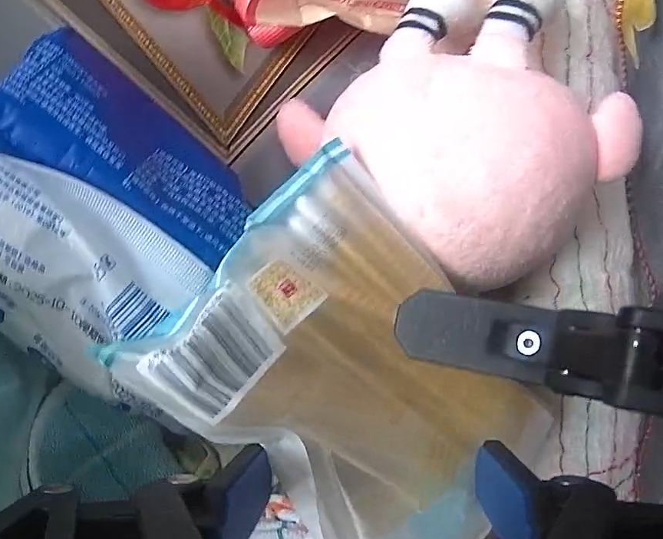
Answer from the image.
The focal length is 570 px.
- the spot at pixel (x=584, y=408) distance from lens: 21.4 cm.
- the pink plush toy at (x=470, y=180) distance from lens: 17.2 cm.
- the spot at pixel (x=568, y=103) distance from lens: 17.7 cm.
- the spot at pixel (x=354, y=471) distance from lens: 14.4 cm.
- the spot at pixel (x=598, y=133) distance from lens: 18.1 cm.
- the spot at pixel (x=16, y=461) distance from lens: 14.2 cm.
